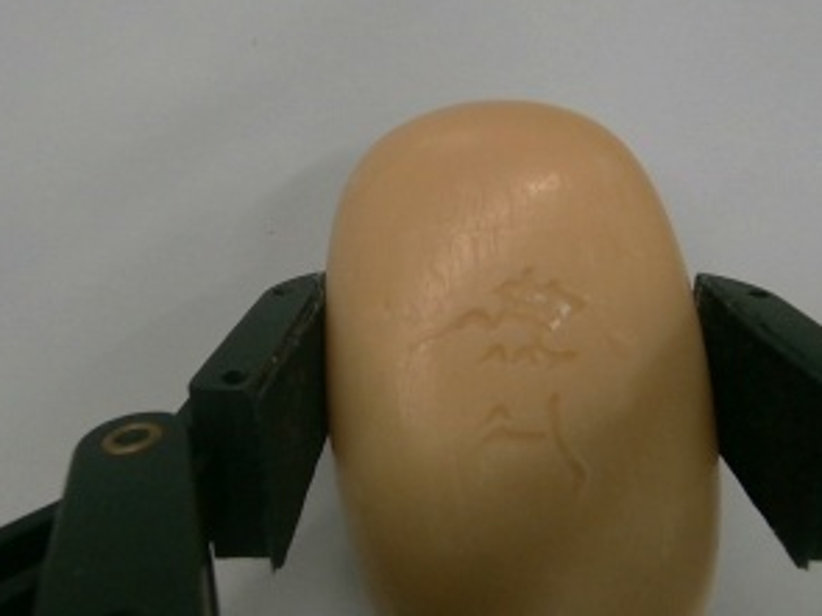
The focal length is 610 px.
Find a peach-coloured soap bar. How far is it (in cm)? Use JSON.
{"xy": [525, 433], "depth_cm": 7.6}
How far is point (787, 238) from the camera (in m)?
0.139
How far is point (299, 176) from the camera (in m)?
0.138
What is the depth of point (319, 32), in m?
0.152
